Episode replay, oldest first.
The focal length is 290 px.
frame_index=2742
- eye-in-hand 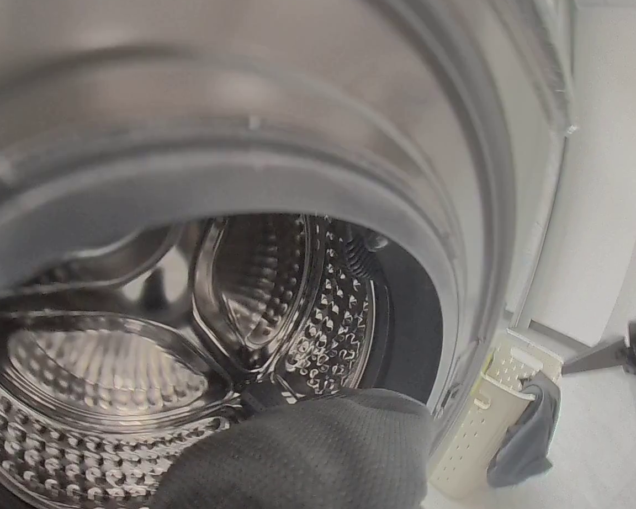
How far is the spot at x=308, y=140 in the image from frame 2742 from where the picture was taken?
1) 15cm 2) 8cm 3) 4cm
2
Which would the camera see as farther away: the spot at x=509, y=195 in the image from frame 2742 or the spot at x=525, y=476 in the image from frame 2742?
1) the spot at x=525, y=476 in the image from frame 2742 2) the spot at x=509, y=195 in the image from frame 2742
1
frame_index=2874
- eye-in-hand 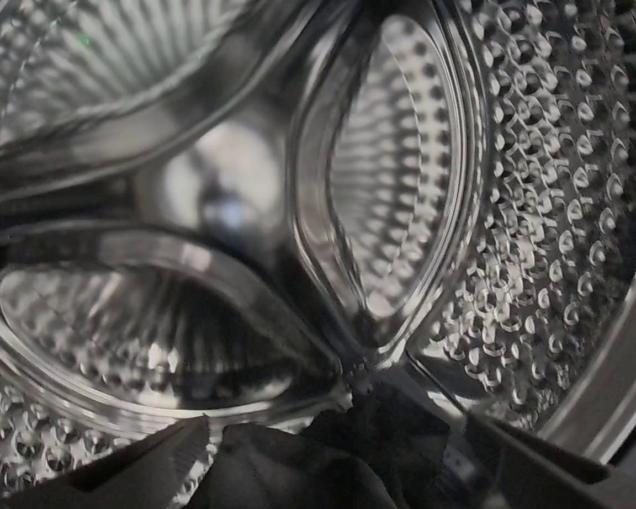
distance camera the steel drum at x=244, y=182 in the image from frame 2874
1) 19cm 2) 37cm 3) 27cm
1
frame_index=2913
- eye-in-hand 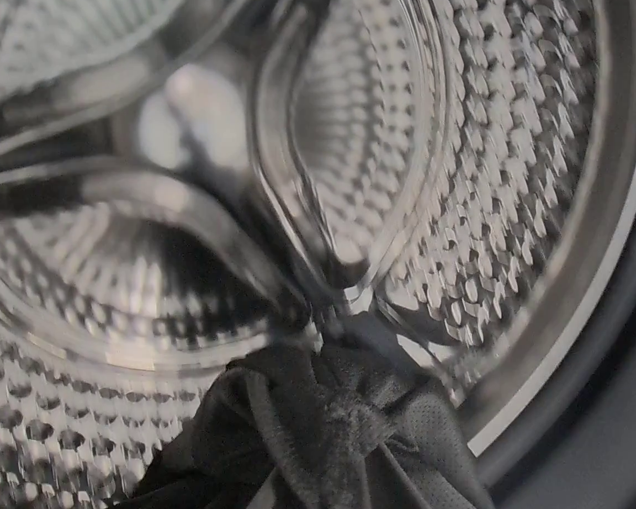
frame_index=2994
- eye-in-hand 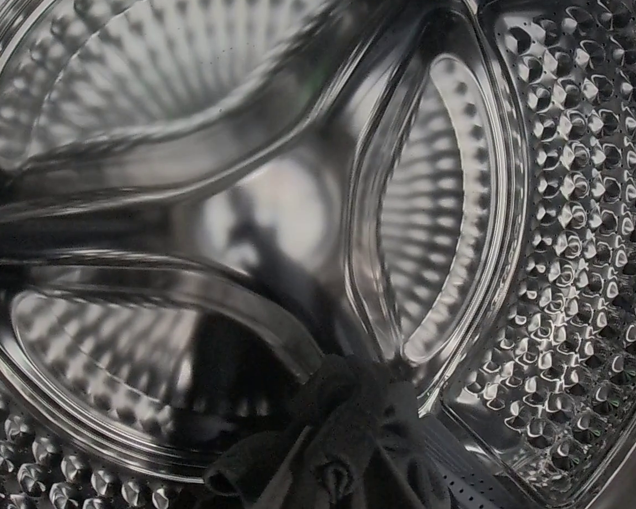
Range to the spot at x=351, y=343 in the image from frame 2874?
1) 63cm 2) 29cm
2
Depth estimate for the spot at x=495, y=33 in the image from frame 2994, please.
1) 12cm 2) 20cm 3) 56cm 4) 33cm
2
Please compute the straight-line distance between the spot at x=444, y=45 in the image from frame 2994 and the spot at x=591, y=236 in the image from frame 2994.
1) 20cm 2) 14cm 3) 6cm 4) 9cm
1
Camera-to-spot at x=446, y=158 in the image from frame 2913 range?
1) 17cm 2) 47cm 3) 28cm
3
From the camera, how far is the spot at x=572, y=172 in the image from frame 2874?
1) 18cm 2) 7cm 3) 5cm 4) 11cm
1
